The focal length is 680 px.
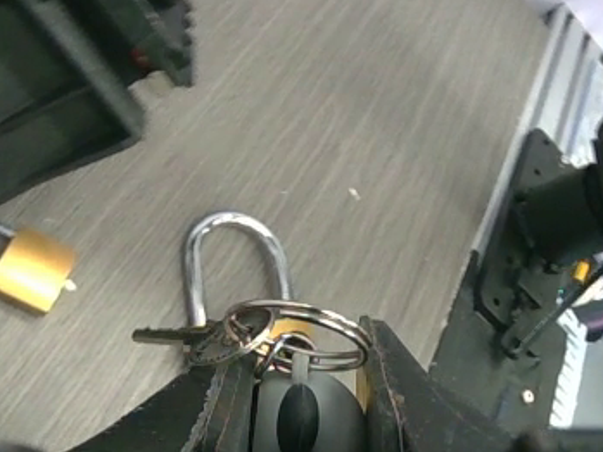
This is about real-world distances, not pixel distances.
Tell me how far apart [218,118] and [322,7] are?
138 millimetres

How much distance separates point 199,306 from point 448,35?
1.115 ft

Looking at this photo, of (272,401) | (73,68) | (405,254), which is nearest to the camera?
(272,401)

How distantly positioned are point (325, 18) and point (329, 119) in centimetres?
8.1

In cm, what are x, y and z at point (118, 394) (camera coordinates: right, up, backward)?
(-7.8, -7.2, -28.7)

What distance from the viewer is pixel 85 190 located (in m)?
0.313

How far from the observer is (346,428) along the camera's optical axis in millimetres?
112

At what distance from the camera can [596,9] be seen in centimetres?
69.3

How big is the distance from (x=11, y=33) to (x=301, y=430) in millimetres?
173

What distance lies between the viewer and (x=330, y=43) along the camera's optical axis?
1.488 ft

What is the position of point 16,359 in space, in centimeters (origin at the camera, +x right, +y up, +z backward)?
(-11.3, -5.3, -26.9)

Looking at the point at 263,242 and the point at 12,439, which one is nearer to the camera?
the point at 12,439

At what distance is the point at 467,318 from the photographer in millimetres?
436

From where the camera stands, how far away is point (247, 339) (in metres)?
0.125

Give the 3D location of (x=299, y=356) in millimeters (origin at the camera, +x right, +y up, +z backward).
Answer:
(0, -23, -121)

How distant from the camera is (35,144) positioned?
0.243m

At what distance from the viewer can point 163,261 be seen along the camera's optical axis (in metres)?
0.323

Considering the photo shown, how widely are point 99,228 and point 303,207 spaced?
0.399ft

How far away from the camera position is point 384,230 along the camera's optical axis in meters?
0.421

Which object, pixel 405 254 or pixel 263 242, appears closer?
pixel 263 242

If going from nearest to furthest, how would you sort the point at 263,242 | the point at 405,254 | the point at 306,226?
the point at 263,242
the point at 306,226
the point at 405,254

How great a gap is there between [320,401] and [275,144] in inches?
11.42

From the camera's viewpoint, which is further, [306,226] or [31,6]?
[306,226]
